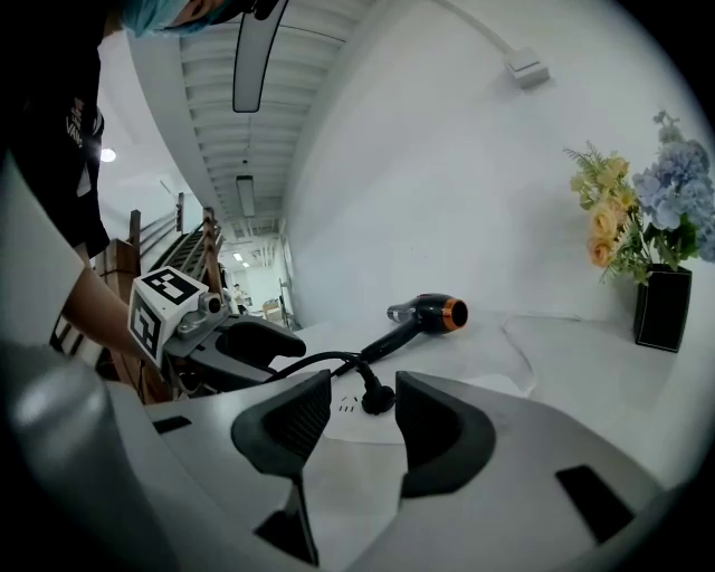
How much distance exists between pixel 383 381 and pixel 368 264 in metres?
0.707

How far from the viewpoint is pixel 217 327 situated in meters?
0.161

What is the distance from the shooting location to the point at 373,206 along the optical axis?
76.6cm

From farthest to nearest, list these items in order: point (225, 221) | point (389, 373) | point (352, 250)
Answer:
1. point (225, 221)
2. point (352, 250)
3. point (389, 373)

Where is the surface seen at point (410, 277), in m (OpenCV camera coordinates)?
(0.198, -0.040, 0.656)

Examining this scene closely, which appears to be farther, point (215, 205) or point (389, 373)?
point (215, 205)

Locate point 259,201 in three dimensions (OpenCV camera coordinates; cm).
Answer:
(-196.9, -167.6, 279.6)

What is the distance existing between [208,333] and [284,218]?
3376 mm

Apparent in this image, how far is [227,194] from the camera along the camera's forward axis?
223.7cm

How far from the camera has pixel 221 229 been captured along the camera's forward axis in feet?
9.514

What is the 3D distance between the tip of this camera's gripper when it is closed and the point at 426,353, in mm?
246

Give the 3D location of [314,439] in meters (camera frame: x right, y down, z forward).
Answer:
(-0.026, 0.086, 0.075)

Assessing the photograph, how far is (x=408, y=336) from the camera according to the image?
32.4cm

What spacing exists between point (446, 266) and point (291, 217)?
2595mm

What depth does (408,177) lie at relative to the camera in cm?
55.7

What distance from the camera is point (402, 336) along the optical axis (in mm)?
321

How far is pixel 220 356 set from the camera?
0.417ft

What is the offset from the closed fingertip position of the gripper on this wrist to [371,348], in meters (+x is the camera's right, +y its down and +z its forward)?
(0.027, 0.063, 0.206)

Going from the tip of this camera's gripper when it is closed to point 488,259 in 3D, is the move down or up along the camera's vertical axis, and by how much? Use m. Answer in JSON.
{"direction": "up", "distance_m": 0.128}

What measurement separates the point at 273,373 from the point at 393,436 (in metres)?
0.135

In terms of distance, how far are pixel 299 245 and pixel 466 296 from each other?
2175 mm

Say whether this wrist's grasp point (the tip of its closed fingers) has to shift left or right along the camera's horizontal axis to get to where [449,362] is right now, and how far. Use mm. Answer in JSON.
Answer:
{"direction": "right", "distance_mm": 157}

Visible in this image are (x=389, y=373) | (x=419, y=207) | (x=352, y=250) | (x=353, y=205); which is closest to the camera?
(x=389, y=373)

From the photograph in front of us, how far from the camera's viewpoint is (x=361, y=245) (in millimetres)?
921

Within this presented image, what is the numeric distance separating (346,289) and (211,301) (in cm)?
102.7

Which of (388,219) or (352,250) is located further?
(352,250)

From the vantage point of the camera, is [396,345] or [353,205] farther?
[353,205]
